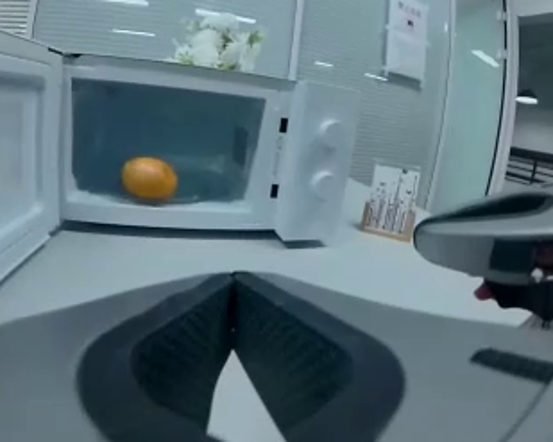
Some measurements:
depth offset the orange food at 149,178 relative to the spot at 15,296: 6 inches
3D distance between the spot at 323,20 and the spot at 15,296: 52 inches
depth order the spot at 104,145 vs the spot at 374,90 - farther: the spot at 374,90
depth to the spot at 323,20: 39 inches
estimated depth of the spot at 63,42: 25 inches
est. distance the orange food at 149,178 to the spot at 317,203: 10 inches
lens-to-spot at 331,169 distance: 16 inches
